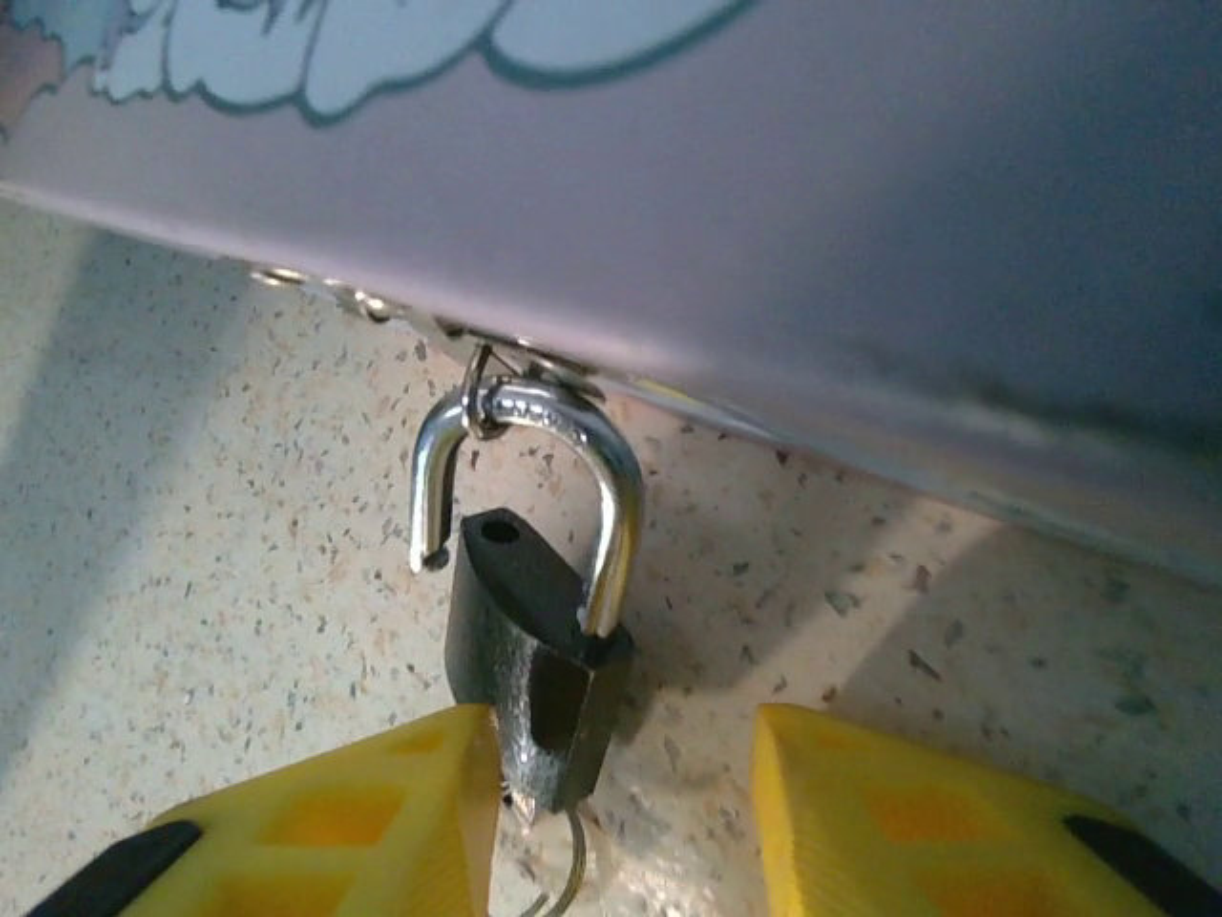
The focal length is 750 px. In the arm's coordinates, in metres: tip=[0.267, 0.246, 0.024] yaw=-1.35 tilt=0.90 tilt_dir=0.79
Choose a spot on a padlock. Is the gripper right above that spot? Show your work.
Padlock: pixel (531, 660)
Spot straight below the gripper: (629, 743)
Error right in the image ≈ -0.006 m
Error up in the image ≈ 0.011 m
Image right, in the arm's axes = (cos(yaw), sin(yaw)) = (cos(-1.35), sin(-1.35)) = (0.219, -0.976)
Image up, in the arm's axes = (-sin(yaw), cos(yaw)) = (0.976, 0.219)
Move = error right · image right + error up · image up = -0.006 · (0.219, -0.976) + 0.011 · (0.976, 0.219) = (0.009, 0.008) m
Goal = tip + move = (0.267, 0.246) + (0.009, 0.008) = (0.276, 0.254) m
Distance to move = √(0.009² + 0.008²) = 0.012 m
Lined up (within 0.02 m)? 0.012 < 0.02, so yes
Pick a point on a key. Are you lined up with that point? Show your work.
Key: pixel (518, 799)
Spot straight below the gripper: (629, 743)
Error right in the image ≈ -0.024 m
Error up in the image ≈ -0.009 m
Image right, in the arm's axes = (cos(yaw), sin(yaw)) = (cos(-1.35), sin(-1.35)) = (0.219, -0.976)
Image up, in the arm's axes = (-sin(yaw), cos(yaw)) = (0.976, 0.219)
Move = error right · image right + error up · image up = -0.024 · (0.219, -0.976) + (-0.009) · (0.976, 0.219) = (-0.014, 0.021) m
Goal = tip + move = (0.267, 0.246) + (-0.014, 0.021) = (0.253, 0.267) m
Distance to move = √((-0.014)² + 0.021²) = 0.025 m
Lined up (within 0.02 m)? 0.025 ≥ 0.02, so no
